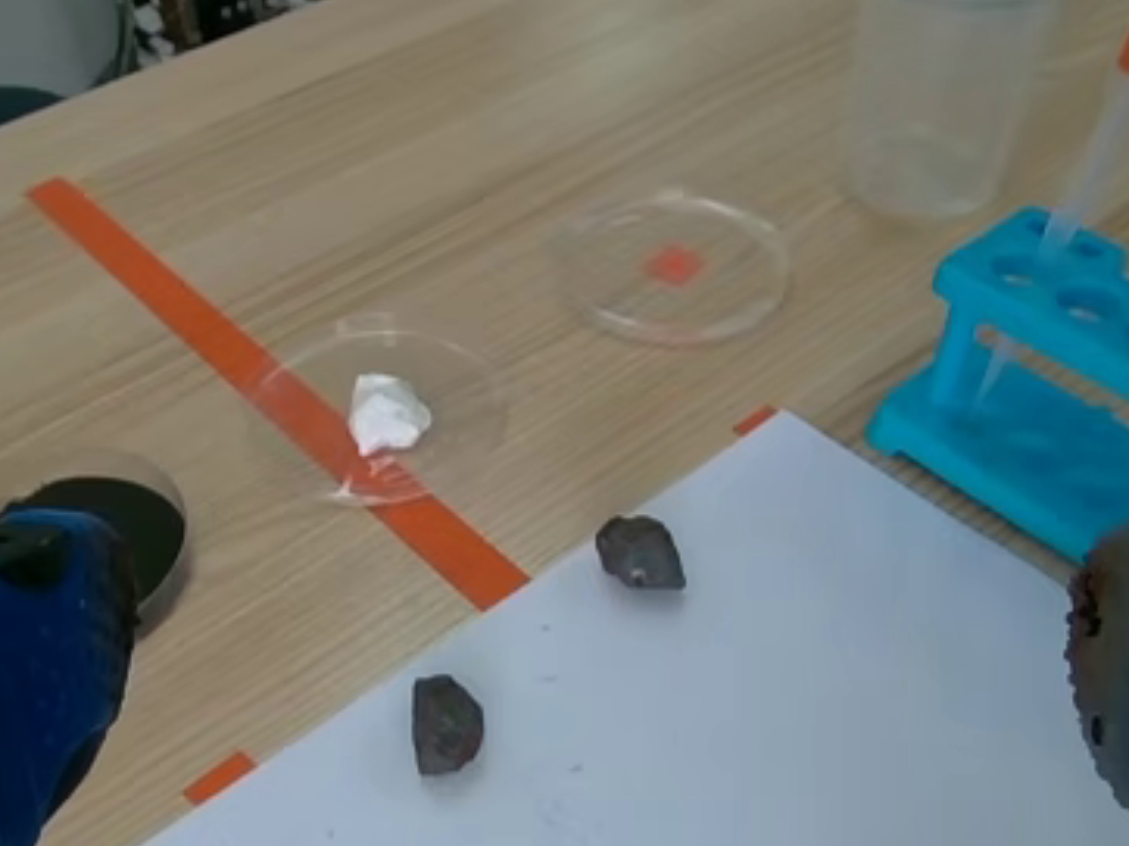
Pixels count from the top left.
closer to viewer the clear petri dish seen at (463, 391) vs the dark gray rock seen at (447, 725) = dark gray rock
